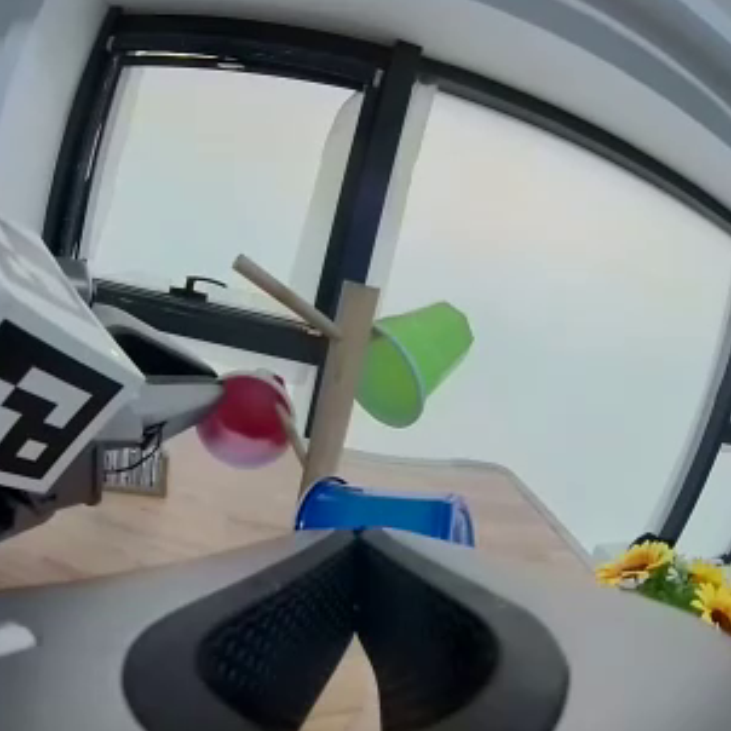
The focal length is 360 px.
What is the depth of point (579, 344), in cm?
116.7
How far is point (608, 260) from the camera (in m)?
1.119
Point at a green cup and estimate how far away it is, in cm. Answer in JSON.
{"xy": [415, 349], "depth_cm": 20.6}
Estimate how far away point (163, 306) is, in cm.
98.8
